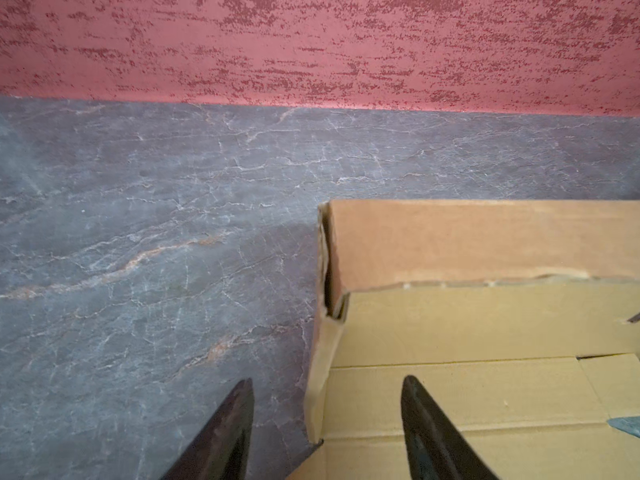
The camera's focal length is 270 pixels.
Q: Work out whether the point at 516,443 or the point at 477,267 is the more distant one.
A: The farther one is the point at 516,443.
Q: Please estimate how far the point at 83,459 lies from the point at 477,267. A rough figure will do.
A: Around 9 inches, point to point.
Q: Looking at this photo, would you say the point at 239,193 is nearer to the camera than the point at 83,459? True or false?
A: false
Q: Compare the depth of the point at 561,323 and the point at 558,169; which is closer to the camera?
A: The point at 561,323, I think.
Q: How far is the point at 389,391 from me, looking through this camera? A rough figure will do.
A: It's about 7 inches away.
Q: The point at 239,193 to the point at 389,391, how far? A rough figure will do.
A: ~9 inches
